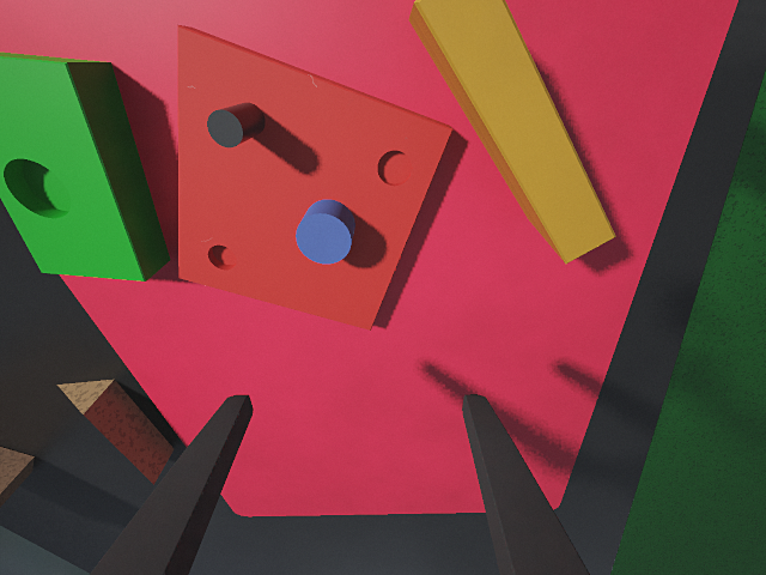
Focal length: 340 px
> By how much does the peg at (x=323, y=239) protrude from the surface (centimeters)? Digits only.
1.6
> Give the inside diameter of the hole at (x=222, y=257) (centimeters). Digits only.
1.3
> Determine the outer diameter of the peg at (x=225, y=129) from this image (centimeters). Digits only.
1.1
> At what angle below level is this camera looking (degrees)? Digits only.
57
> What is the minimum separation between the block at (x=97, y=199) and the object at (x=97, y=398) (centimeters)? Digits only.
9.8
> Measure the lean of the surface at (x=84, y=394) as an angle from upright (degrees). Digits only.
0
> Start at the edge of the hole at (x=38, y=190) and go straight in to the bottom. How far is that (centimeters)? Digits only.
0.8
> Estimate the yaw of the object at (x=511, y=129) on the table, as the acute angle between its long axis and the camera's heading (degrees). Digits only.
41
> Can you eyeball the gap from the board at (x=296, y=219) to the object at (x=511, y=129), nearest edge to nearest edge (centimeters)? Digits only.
0.7
